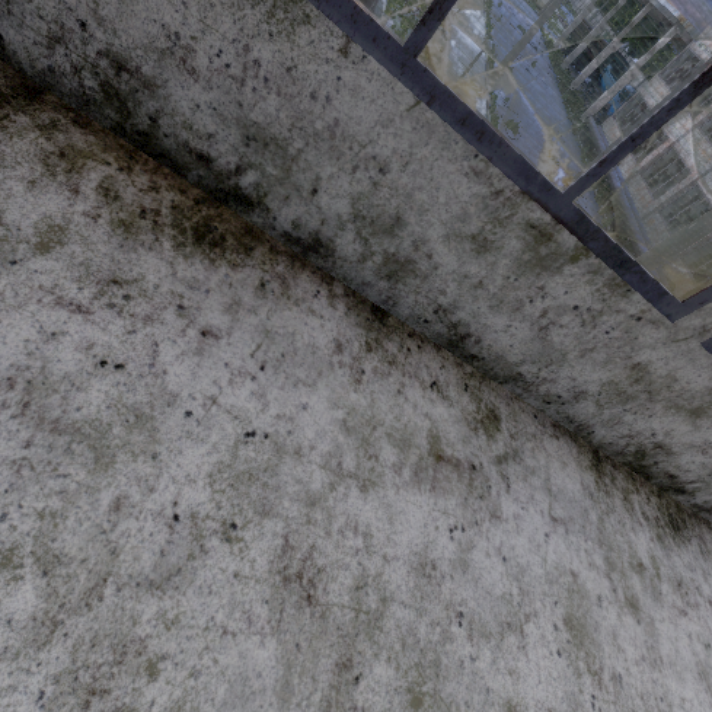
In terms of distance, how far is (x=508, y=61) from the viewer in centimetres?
2626

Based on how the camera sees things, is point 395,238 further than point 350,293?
No

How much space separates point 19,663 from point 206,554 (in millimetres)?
401

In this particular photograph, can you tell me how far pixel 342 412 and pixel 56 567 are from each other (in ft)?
3.08

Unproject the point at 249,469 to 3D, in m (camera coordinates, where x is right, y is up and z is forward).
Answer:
(-0.31, -0.34, 1.40)

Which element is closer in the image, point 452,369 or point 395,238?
point 395,238

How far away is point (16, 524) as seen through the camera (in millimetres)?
1046

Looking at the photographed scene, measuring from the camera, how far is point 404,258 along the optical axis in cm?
194

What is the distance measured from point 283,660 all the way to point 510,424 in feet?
4.96

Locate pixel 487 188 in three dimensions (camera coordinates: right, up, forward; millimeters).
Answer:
(472, 598, 1657)

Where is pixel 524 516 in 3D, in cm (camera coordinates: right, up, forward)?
(74, -70, 199)

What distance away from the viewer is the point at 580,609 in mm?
1890

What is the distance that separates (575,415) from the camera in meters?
2.47

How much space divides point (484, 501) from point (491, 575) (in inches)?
11.4

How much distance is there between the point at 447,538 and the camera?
1.69 metres

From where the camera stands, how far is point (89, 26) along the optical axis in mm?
1531

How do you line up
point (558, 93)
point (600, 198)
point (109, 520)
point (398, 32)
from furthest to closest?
point (558, 93) > point (600, 198) > point (398, 32) > point (109, 520)

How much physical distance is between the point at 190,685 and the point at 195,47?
5.83 feet

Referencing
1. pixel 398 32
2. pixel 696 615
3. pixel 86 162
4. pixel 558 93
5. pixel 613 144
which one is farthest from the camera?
pixel 558 93

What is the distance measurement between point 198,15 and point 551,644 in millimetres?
2449

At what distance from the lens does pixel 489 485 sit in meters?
1.96

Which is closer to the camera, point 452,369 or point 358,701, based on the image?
point 358,701

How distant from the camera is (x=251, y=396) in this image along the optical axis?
1.53 metres
